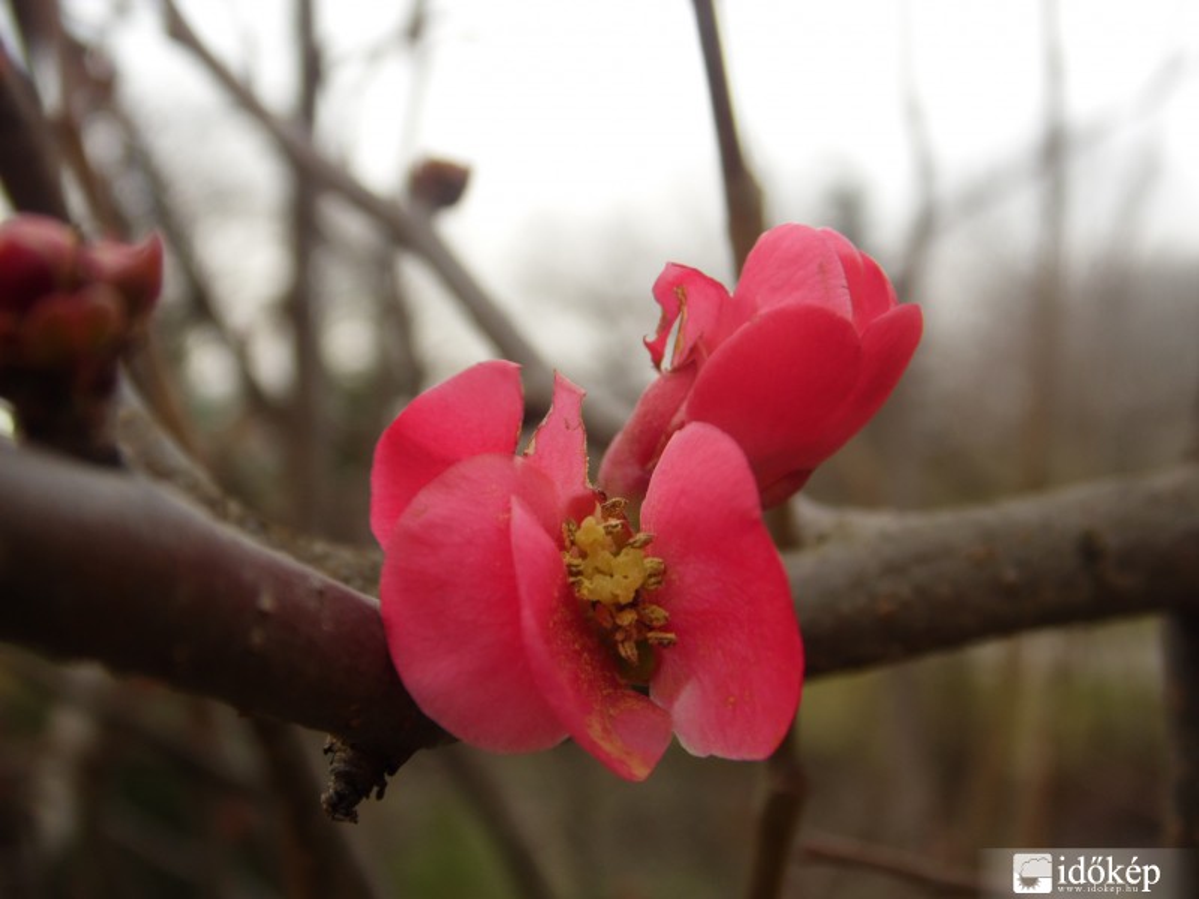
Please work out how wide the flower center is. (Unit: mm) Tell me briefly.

7 mm

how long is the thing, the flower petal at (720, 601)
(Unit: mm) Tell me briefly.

24 mm end to end.

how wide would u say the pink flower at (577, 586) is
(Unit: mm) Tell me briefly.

About 35 mm across.

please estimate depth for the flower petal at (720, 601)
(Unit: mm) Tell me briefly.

Roughly 100 mm.

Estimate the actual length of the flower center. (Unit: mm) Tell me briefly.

13 mm or so.

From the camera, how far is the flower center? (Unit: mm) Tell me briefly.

Somewhere near 101 mm.

